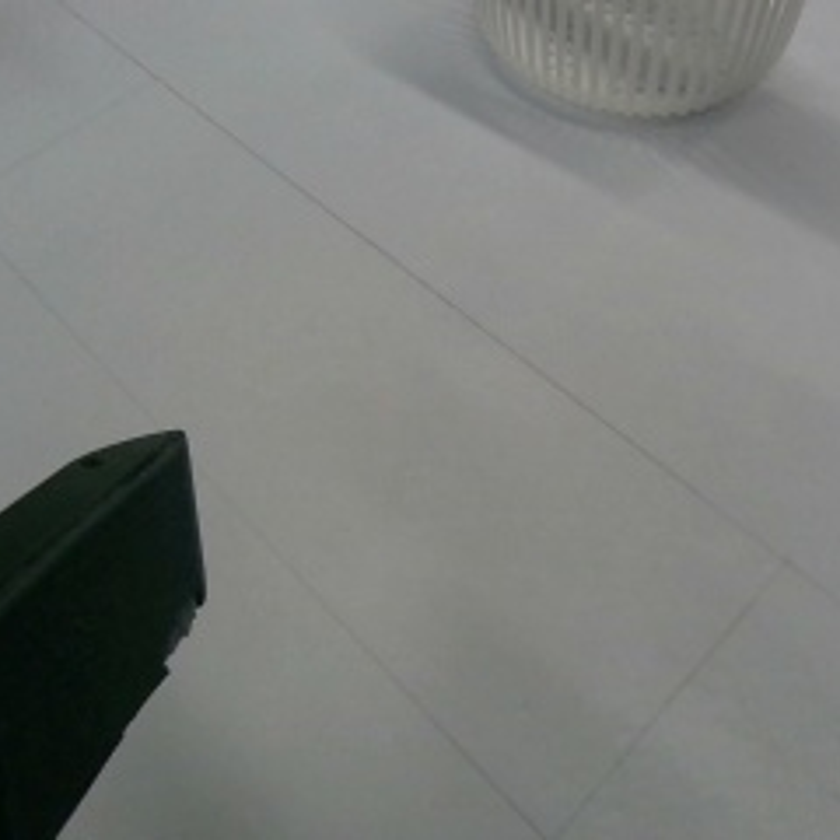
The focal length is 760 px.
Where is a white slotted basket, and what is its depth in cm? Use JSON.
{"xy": [631, 57], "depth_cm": 25.5}
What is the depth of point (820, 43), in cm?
29.9
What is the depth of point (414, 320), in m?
0.246
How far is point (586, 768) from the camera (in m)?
0.180
